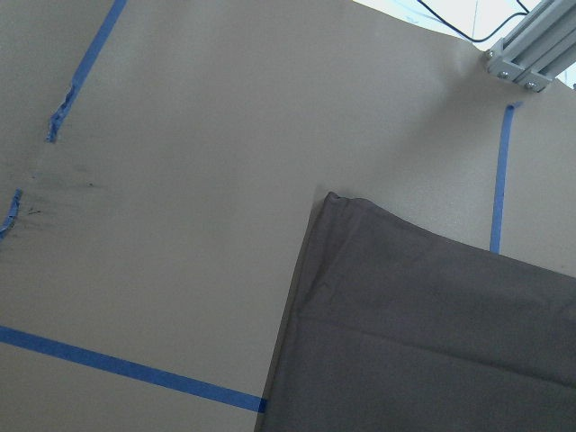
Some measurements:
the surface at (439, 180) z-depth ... 16 inches.
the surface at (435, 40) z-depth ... 18 inches.
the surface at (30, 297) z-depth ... 12 inches.
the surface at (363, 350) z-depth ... 13 inches.
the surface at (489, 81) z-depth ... 18 inches.
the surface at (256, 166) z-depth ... 14 inches.
